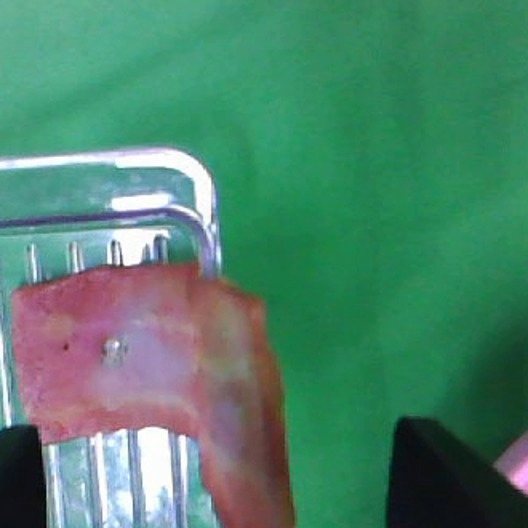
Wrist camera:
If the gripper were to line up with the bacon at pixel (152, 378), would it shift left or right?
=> Confirmed: left.
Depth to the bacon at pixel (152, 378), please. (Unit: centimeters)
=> Its depth is about 20 centimetres.
